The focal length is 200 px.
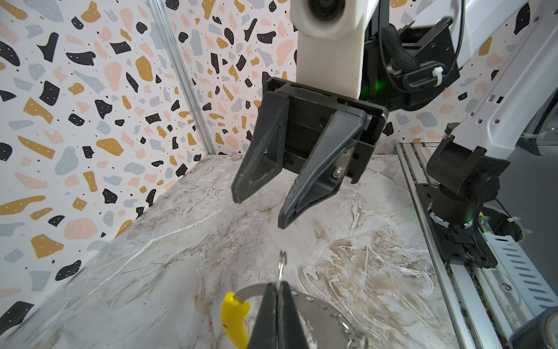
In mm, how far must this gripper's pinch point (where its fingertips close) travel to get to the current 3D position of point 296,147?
118

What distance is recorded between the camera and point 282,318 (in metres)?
0.070

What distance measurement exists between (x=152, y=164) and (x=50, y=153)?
0.237m

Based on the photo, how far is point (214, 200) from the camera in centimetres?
57.3

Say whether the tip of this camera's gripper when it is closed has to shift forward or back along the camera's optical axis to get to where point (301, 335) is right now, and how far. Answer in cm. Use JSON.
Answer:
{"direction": "back", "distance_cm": 3.1}

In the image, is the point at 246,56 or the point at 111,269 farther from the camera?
the point at 246,56

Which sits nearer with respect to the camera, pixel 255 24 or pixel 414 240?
pixel 414 240

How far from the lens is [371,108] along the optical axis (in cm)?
14.0

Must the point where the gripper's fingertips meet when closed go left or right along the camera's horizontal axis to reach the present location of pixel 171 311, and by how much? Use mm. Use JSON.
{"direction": "left", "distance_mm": 181}

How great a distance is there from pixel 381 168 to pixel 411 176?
75 mm

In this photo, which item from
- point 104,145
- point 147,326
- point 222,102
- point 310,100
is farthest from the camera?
point 222,102

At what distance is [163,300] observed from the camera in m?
0.359

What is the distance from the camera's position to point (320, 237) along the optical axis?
16.17 inches

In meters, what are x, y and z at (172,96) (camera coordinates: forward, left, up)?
(0.703, 0.370, 0.296)

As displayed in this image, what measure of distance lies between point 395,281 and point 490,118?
10.21 inches

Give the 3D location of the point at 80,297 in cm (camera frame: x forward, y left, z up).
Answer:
(39.3, 39.4, -21.4)

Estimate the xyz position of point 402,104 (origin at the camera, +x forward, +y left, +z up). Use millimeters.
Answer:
(204, -134, 78)

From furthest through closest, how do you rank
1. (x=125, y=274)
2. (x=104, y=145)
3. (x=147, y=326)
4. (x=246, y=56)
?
(x=246, y=56) → (x=104, y=145) → (x=125, y=274) → (x=147, y=326)

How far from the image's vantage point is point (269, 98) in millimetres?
143

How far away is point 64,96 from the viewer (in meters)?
0.442

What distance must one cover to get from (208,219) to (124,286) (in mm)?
206

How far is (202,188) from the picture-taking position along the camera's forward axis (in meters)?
0.632

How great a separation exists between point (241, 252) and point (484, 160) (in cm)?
43.0

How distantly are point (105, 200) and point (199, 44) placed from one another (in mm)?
542

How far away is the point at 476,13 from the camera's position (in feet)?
0.614

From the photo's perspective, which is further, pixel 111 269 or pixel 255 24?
pixel 255 24

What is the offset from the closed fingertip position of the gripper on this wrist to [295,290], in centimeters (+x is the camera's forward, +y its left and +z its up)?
(23.1, -3.5, -11.4)
